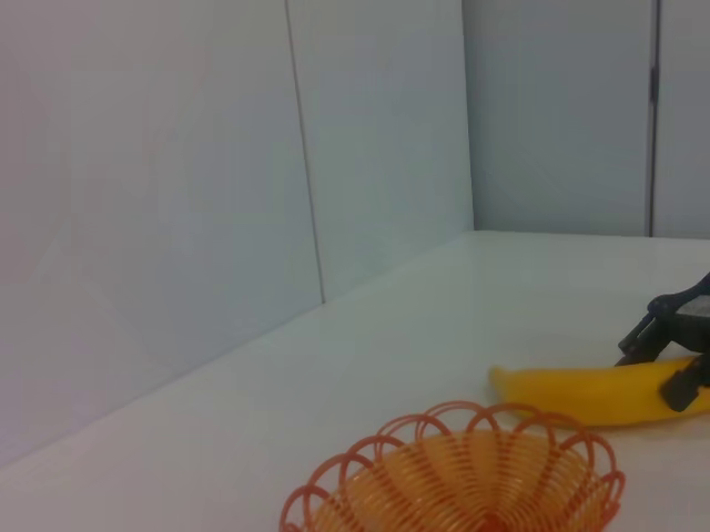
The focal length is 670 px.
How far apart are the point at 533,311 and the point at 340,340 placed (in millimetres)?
188

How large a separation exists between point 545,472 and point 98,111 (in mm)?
394

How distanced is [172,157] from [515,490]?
37.1cm

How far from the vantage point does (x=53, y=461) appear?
0.47m

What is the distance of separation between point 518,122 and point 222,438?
0.66 m

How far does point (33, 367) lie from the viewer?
0.48 meters

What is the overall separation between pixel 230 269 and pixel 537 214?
51.6 cm

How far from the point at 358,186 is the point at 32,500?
1.547 ft

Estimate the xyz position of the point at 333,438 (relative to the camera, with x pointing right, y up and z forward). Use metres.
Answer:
(-0.010, -0.116, 0.461)

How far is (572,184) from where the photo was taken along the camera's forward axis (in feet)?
3.03

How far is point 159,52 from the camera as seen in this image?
0.54 m

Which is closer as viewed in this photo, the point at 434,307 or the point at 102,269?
the point at 102,269

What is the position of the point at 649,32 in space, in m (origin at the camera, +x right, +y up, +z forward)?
(0.363, 0.285, 0.821)

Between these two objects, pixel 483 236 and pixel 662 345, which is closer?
pixel 662 345

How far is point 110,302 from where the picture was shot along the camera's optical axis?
52.6 cm

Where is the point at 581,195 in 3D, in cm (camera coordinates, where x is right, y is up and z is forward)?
(31.7, 10.0, 92.2)

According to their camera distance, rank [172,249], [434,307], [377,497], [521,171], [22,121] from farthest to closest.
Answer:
1. [521,171]
2. [434,307]
3. [172,249]
4. [22,121]
5. [377,497]

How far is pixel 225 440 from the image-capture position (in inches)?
18.65

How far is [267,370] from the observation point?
58.6cm

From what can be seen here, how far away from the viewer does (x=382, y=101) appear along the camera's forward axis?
2.619 feet

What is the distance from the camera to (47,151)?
47.6 cm

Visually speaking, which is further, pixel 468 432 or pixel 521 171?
pixel 521 171

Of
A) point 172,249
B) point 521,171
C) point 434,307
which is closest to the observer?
point 172,249
